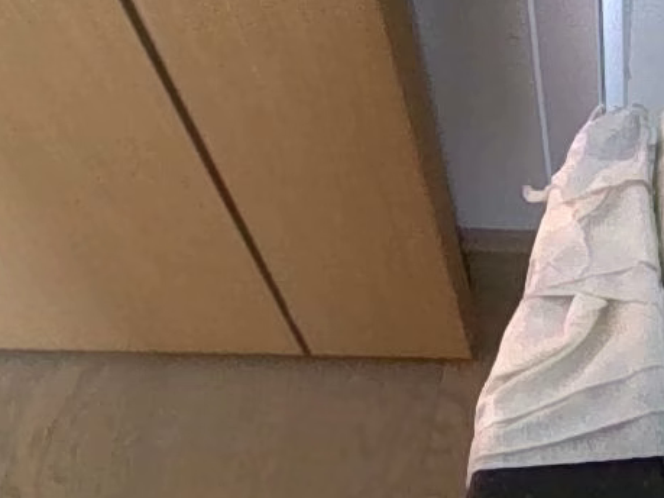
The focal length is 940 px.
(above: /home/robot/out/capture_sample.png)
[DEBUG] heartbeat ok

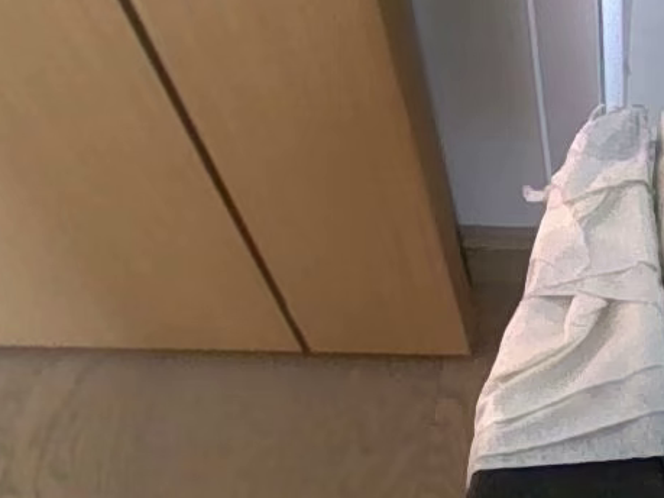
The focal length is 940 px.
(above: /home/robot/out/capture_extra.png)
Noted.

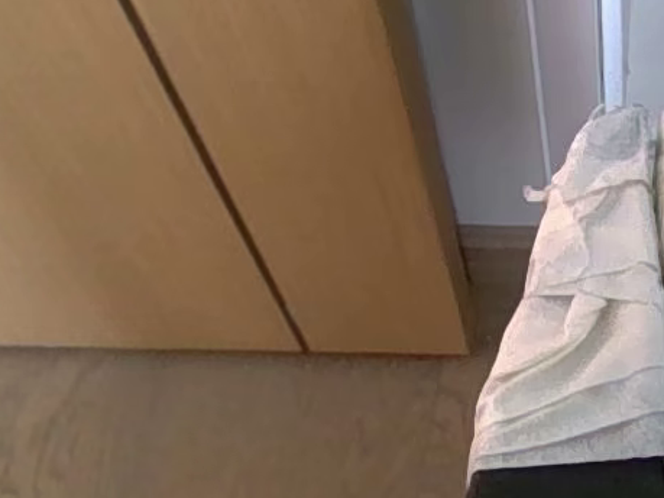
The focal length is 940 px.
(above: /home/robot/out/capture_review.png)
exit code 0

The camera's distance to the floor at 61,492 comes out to 92.6 cm.
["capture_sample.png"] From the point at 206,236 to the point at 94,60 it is 18.9 cm.
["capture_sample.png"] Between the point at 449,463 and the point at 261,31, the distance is 42.9 cm.
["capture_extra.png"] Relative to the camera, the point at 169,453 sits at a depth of 91.7 cm.
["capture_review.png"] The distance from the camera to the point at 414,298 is 81.3 cm.
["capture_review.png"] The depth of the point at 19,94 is 68.8 cm.
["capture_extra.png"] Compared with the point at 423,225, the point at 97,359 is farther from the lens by 27.8 cm.
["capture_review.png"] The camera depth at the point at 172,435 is 92.9 cm.
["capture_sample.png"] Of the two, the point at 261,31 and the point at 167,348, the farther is the point at 167,348.
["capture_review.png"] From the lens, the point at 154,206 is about 76.6 cm away.
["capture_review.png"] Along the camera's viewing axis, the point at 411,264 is 77.3 cm out.
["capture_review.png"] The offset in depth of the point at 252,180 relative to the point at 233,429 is -19.6 cm.
